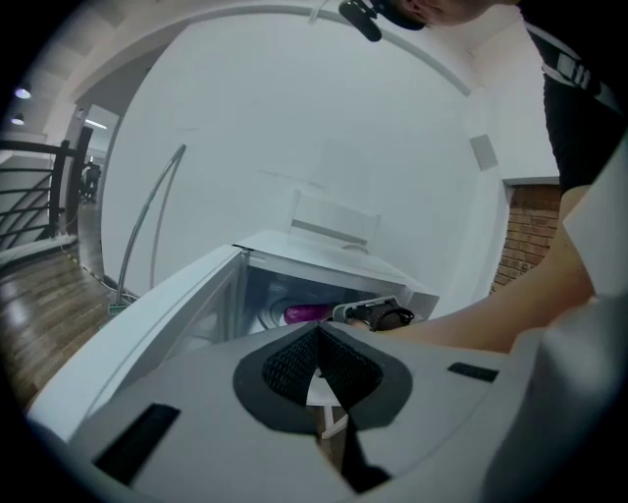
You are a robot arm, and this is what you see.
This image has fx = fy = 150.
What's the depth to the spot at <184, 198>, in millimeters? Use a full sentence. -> From the lens, the spot at <184, 198> is about 490 millimeters away.
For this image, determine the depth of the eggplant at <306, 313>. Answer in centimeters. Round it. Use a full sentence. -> The eggplant at <306, 313> sits 35 centimeters from the camera.
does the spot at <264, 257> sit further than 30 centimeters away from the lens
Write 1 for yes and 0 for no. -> 0
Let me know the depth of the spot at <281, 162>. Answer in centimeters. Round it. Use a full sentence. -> From where the picture was taken, the spot at <281, 162> is about 51 centimeters away.
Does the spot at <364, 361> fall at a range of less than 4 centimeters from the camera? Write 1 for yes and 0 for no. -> 0
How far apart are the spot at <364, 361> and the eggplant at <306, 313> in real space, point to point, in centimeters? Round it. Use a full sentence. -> The direct distance between the spot at <364, 361> and the eggplant at <306, 313> works out to 31 centimeters.
